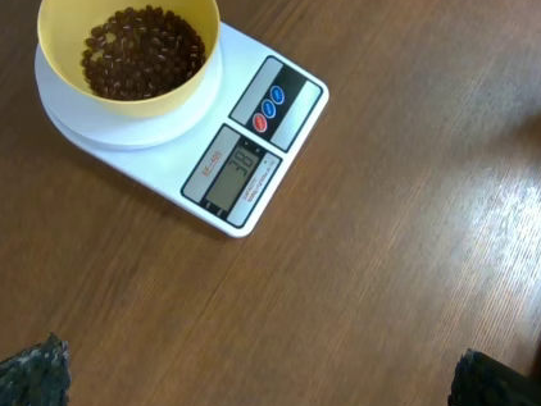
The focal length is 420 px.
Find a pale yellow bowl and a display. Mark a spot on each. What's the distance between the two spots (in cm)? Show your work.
Pale yellow bowl: at (74, 12), depth ≈ 29.8 cm
Display: at (239, 167), depth ≈ 32.9 cm
Difference across the image ≈ 15.9 cm
Depth difference = 32.9 - 29.8 = 3.1 cm
Total distance = sqrt(difference across the image^2 + depth difference^2) = sqrt(15.9^2 + 3.1^2) = 16.2 cm
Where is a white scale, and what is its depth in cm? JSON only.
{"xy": [228, 140], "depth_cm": 33.1}
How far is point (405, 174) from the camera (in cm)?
35.9
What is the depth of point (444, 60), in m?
0.386
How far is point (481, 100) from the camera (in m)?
0.380
